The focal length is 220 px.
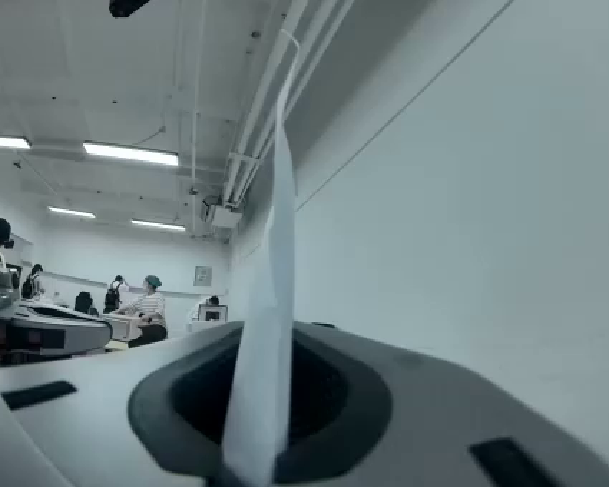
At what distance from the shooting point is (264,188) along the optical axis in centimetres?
318.4

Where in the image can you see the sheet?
(268, 330)

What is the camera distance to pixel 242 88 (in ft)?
7.291

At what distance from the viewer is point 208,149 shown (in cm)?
309.9

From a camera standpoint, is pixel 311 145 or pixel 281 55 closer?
pixel 281 55

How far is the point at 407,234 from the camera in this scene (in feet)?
3.116

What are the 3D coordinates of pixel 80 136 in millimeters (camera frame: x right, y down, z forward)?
(-3702, -1727, 2194)

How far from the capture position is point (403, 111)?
942 mm

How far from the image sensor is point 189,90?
2.072 metres

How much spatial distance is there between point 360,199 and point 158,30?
2.619 meters

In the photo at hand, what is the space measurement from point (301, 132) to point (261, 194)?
55.91 inches

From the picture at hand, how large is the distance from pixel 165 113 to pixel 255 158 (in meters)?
1.674

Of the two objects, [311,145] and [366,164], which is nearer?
[366,164]

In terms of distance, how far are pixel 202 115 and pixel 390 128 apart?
8.647ft

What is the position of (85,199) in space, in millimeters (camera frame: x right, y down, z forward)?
(-5375, -951, 3660)

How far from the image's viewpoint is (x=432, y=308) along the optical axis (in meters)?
0.815

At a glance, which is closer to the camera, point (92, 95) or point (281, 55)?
point (281, 55)

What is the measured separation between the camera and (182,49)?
5.113ft
